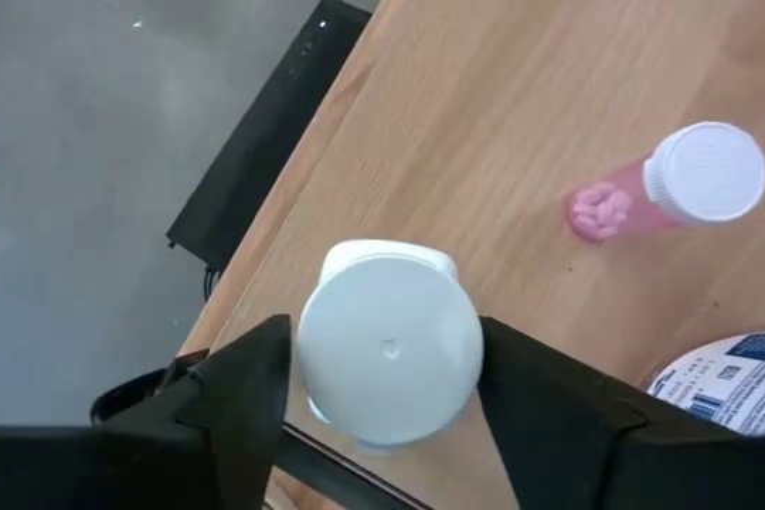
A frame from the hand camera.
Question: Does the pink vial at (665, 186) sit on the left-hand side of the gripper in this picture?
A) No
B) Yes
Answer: A)

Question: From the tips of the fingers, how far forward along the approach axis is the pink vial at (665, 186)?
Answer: 2.0cm

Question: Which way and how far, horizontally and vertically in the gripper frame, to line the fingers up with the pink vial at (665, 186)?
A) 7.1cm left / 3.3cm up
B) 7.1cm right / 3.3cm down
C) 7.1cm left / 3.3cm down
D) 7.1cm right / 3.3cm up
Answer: D)

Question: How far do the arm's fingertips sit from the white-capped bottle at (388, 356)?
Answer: 2.1cm

